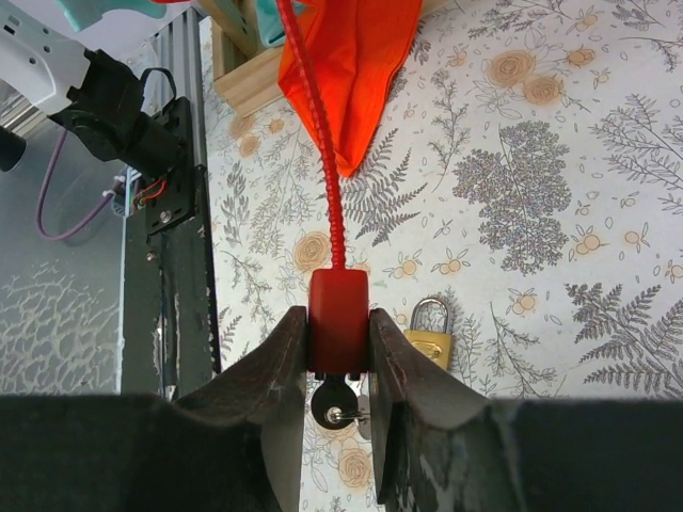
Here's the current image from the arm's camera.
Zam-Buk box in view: no
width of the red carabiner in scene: can't see any red carabiner
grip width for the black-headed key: 1.4 centimetres
